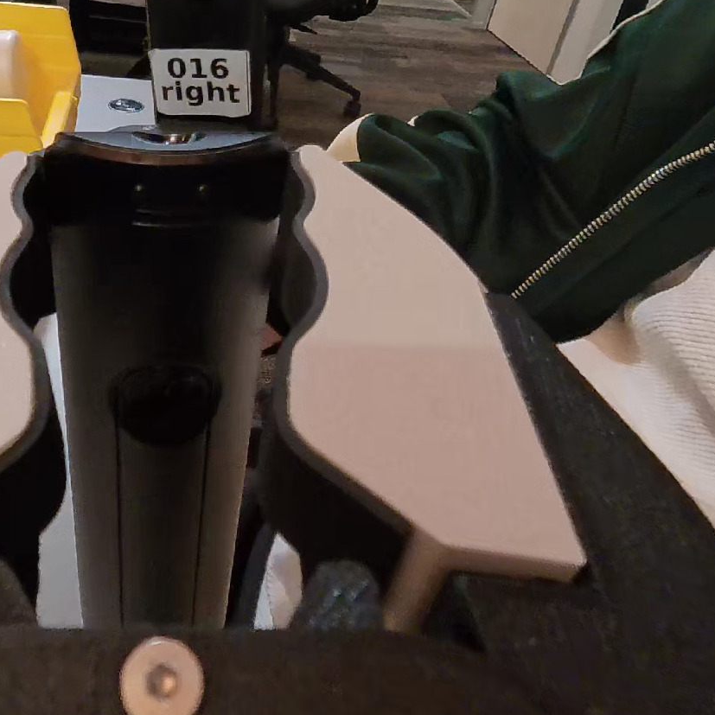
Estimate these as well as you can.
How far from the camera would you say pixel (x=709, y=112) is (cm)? Around 36.4 centimeters.
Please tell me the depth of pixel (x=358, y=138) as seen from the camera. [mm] The camera is 406 millimeters from pixel (x=358, y=138).
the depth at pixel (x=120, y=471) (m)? Estimated at 0.144 meters.
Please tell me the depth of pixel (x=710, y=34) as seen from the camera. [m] I'd estimate 0.364 meters.
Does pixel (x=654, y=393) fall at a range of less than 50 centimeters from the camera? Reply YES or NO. YES
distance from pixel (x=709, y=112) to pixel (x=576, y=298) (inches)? I'd say 4.2 inches.
